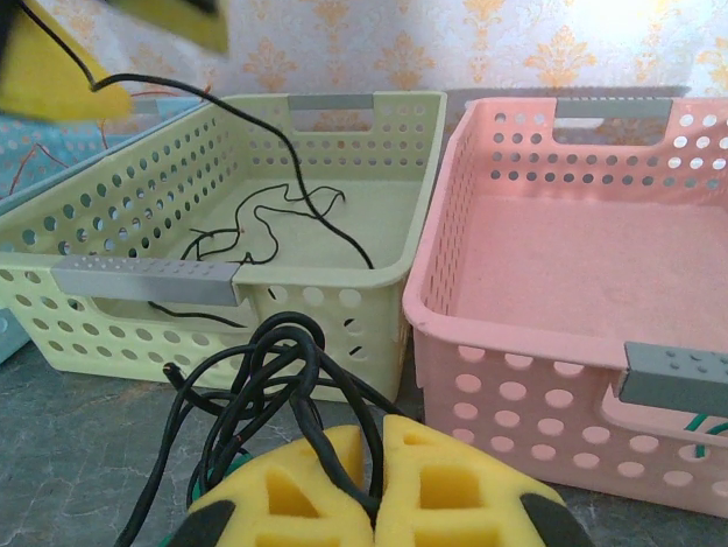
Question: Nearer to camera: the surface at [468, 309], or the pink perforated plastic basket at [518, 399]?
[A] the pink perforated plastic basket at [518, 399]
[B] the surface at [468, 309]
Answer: A

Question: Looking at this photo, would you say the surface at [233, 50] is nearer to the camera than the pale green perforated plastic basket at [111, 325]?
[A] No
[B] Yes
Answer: A

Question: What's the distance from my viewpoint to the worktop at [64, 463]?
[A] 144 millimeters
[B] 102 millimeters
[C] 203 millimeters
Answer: C

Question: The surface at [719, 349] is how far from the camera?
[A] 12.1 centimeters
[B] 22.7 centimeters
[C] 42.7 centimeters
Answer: B

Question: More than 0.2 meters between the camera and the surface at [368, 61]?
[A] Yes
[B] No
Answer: A

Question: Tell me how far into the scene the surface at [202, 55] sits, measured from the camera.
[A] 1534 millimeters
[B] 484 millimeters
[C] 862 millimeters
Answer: B

